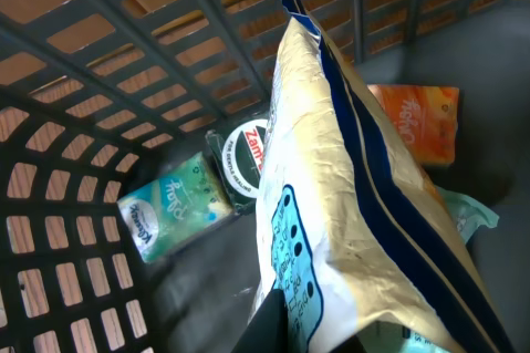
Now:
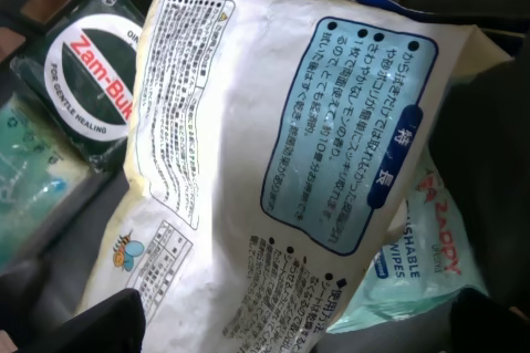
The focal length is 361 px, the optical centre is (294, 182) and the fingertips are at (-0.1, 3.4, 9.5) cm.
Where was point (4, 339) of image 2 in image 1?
[137, 305]
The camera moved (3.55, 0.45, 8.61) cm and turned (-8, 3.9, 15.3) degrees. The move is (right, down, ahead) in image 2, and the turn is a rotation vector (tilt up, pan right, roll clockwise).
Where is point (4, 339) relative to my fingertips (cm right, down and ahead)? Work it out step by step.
Same point in image 1: (137, 305)
Lens distortion: small
Without the rotation = (137, 305) rotated by (8, -3.9, -15.3) degrees = (146, 293)
Shift in x = 146 - 4 = 142 px
Pixels from centre = 146 - 294 = -148 px
Depth = (focal length · move right - pixels from centre · move ahead) / shift = (361 · 3.55 - (-148) · 8.61) / 142 = (1281.55 - (-1274.28)) / 142 = 2555.83 / 142 = 18.0 cm
Right of the camera ≈ -14.7 cm
Down from the camera ≈ 7.9 cm
From the fingertips = (right, down, depth) - fingertips = (-14.7, 7.9, 18.0) - (-0.1, 3.4, 9.5) = (-14.6, 4.5, 8.5) cm
Between the fingers? no
